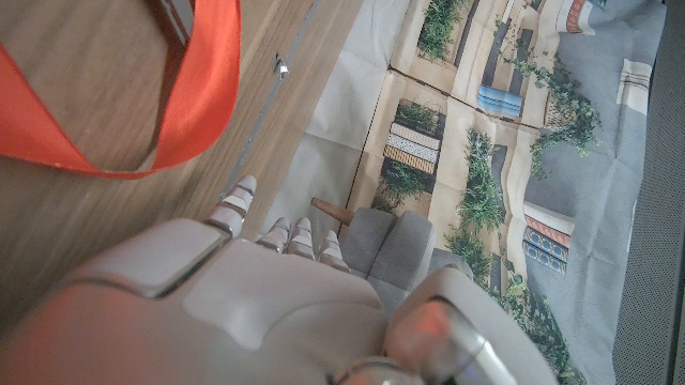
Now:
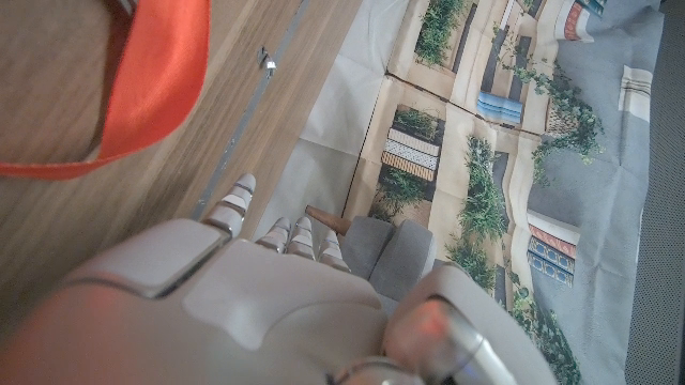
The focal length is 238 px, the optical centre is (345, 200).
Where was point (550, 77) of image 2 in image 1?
[550, 71]
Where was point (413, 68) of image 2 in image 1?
[416, 63]
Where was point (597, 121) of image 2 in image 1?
[595, 114]
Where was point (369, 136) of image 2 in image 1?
[372, 130]
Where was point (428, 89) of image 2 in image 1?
[430, 83]
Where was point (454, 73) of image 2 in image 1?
[455, 67]
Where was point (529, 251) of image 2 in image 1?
[524, 241]
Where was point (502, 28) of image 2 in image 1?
[504, 21]
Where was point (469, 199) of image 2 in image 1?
[467, 191]
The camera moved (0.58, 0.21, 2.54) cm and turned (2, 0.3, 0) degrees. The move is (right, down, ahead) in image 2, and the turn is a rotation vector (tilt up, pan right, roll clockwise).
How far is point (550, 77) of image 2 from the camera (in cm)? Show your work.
Match in image 1: (550, 71)
Lens distortion: small, but non-square pixels can throw off triangulation
Depth ≈ 65.6 cm
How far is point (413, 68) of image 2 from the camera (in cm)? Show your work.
Match in image 1: (416, 63)
Lens distortion: small, but non-square pixels can throw off triangulation
Depth ≈ 61.7 cm
